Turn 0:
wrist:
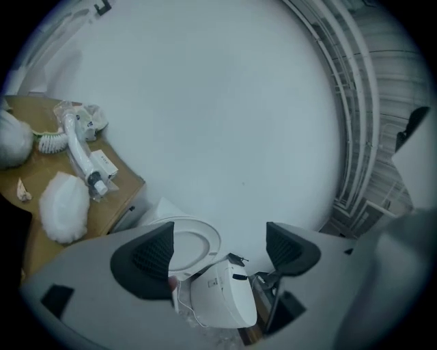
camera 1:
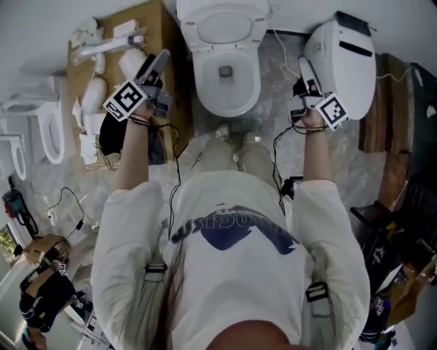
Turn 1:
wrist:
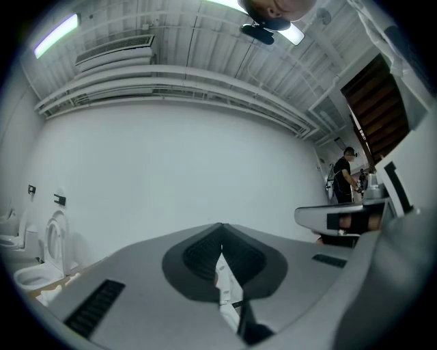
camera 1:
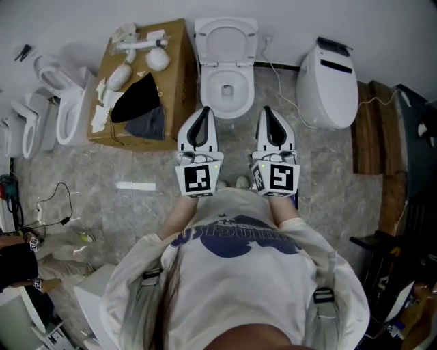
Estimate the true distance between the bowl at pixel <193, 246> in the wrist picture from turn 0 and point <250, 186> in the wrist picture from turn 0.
0.449m
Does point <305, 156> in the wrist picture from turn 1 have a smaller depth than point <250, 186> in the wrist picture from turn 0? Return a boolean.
False
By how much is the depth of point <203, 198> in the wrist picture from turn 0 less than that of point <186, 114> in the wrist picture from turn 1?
0.674m
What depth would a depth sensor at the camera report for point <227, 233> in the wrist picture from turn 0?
0.711m
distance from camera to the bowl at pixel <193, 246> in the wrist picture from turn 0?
0.362m
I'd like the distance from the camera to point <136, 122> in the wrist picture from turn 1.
0.976m
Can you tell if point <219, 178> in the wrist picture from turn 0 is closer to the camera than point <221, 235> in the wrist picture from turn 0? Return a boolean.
True
